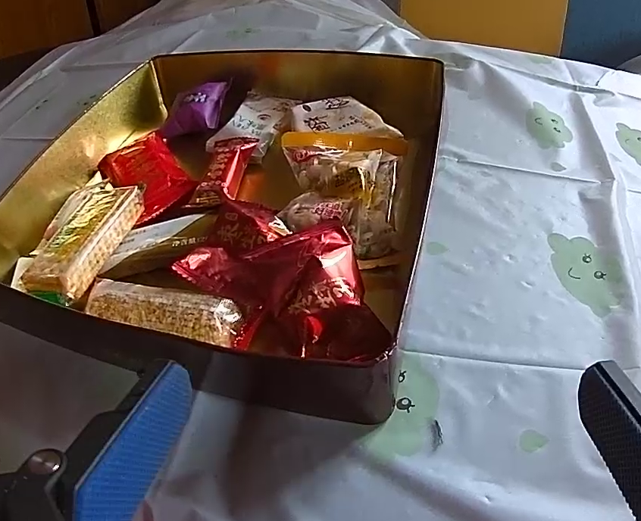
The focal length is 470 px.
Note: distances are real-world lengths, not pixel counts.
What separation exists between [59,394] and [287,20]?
21.16 inches

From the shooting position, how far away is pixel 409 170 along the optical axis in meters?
0.297

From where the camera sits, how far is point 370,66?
354 millimetres

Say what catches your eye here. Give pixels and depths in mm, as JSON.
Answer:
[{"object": "purple packet", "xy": [196, 103], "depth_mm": 359}, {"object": "cracker pack", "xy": [89, 235], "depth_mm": 253}, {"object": "dark tin box", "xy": [267, 379], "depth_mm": 184}]

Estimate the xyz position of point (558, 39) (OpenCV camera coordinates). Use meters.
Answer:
(0.516, -0.486, 0.845)

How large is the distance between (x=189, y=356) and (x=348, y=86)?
0.275 metres

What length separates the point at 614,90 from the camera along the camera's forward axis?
401mm

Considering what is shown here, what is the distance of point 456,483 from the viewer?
176 mm

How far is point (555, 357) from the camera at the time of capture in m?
0.212

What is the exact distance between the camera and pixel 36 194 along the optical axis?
297 mm

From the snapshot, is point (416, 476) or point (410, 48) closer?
point (416, 476)

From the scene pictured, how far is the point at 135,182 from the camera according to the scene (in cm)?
31.9

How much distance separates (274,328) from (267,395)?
3.5 cm

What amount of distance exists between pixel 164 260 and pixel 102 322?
3.48 inches

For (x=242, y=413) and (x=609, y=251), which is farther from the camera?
(x=609, y=251)

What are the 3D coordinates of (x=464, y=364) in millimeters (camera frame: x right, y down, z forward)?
(68, 52, 215)

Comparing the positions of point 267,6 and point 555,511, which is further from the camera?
point 267,6

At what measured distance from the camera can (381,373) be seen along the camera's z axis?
16.6 centimetres
